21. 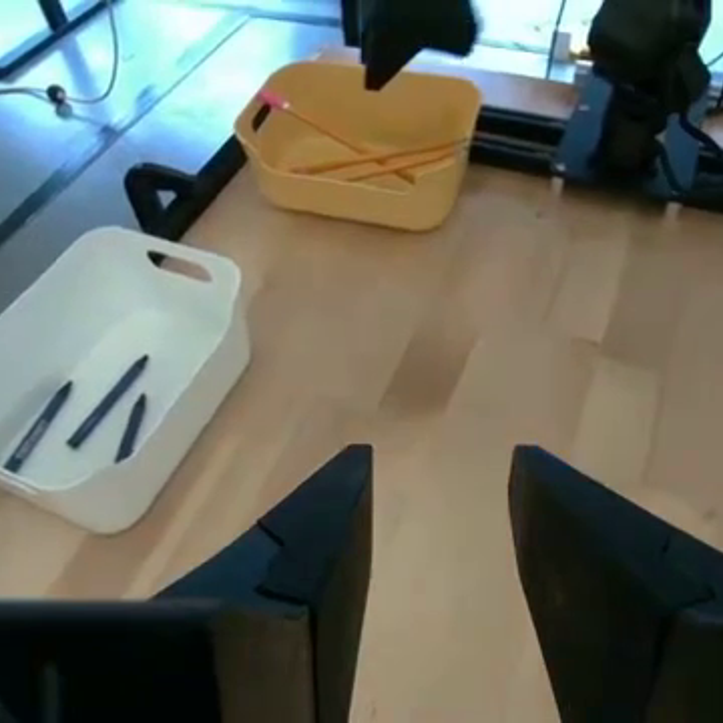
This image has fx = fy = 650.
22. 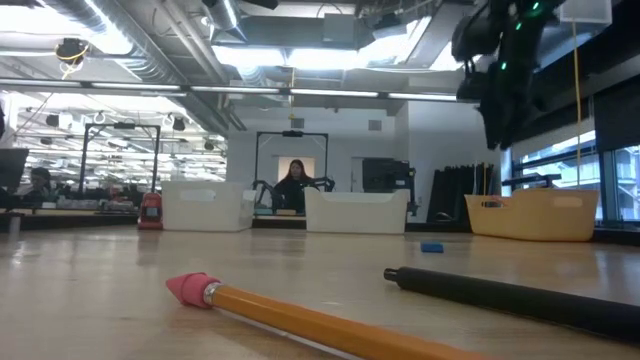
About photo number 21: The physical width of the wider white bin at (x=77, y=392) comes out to 6 inches.
